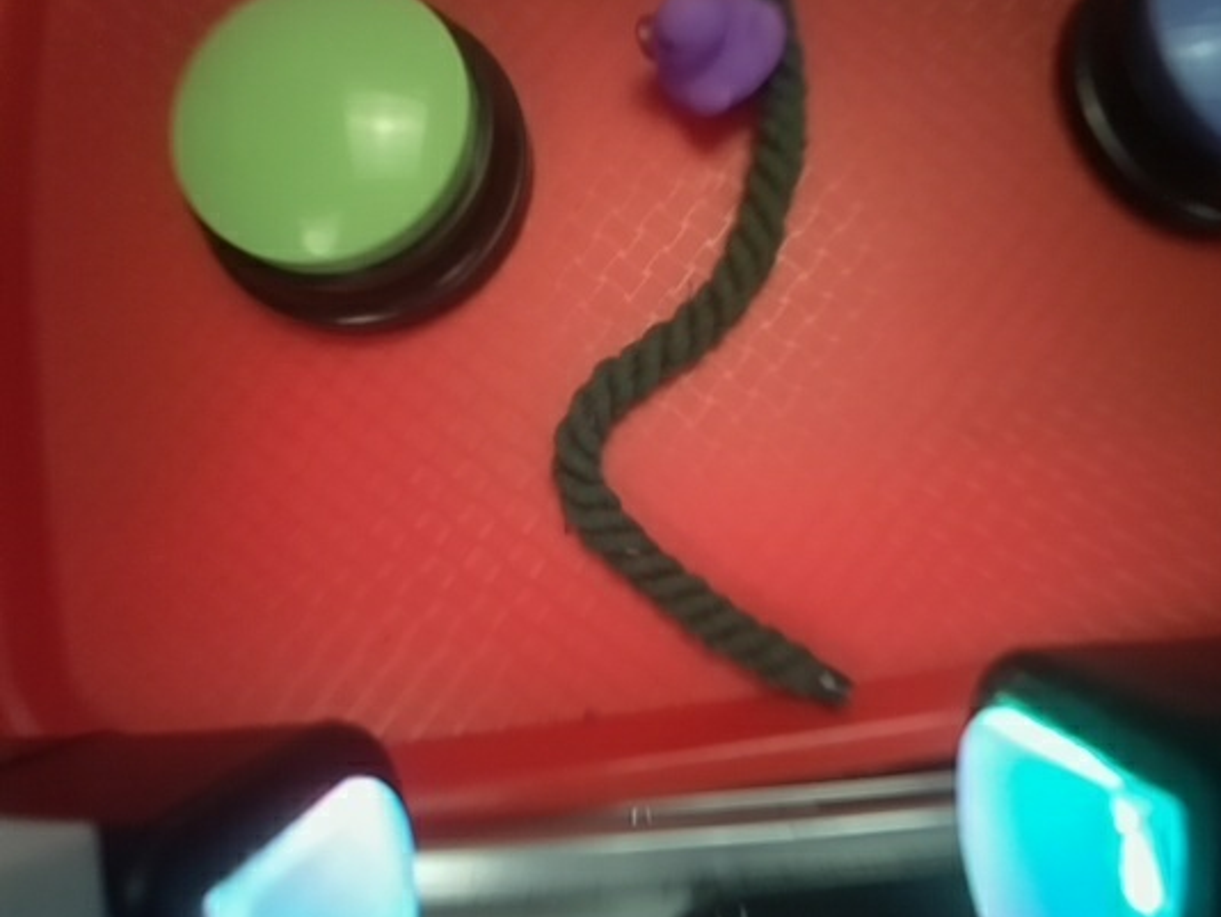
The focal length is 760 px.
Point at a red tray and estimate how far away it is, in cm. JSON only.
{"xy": [1002, 417], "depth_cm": 20.1}
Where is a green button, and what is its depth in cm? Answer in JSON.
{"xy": [328, 120], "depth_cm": 16.1}
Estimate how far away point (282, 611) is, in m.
0.189
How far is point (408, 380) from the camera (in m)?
0.194
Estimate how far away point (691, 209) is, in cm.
20.0
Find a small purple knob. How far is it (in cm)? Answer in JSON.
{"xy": [714, 40], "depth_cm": 17.5}
